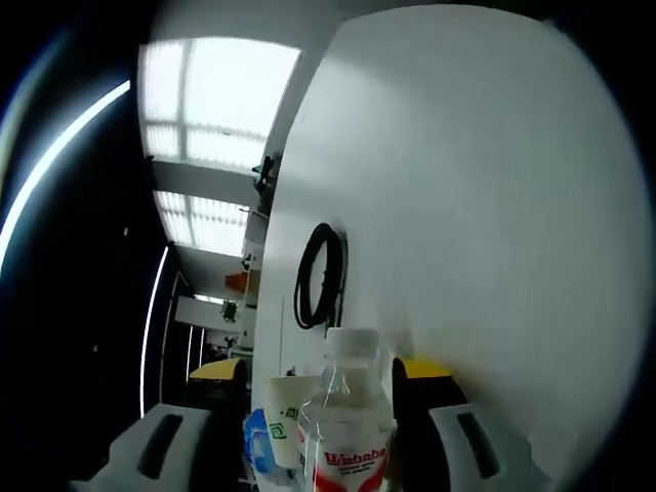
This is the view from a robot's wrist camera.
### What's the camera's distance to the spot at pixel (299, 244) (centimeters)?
43.8 cm

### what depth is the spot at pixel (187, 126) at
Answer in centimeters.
208.1 cm

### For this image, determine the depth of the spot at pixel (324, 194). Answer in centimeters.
34.9 cm

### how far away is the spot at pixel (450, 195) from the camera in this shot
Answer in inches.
4.5 in

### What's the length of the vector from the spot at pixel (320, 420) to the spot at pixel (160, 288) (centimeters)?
560.1 cm

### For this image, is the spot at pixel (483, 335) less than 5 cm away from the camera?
No

